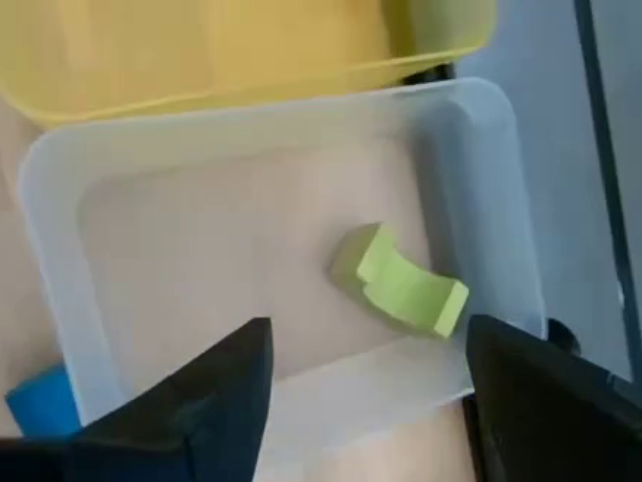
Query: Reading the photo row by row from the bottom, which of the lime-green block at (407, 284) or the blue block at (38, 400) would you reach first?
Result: the blue block
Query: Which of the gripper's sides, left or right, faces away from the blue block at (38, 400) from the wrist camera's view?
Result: right
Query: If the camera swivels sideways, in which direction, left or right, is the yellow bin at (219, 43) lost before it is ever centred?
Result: right
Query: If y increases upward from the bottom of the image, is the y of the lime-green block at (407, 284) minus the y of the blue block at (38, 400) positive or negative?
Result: positive
